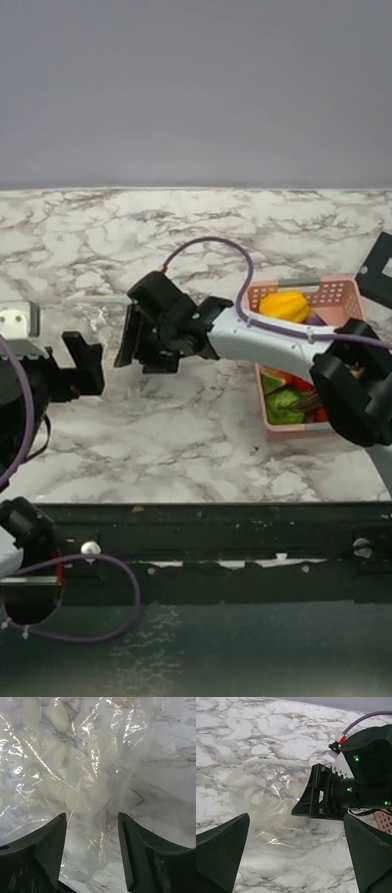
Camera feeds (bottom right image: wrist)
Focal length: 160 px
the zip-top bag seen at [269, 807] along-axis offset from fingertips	16.4 centimetres
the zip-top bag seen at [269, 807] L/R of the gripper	Left
